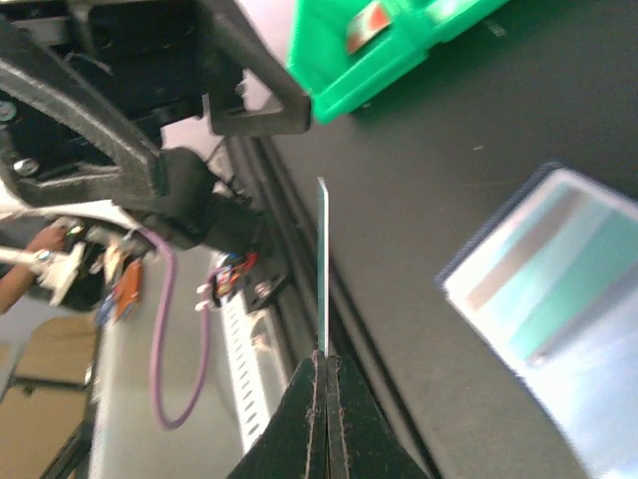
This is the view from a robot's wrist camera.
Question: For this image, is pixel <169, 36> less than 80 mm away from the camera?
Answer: nope

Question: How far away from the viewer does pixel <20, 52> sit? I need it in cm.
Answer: about 11.6 cm

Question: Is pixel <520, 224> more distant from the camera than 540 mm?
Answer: nope

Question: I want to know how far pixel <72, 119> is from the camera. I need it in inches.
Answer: about 4.6 in

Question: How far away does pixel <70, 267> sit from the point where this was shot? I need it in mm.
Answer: about 1225 mm

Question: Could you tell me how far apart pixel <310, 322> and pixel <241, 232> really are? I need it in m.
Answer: about 0.138 m

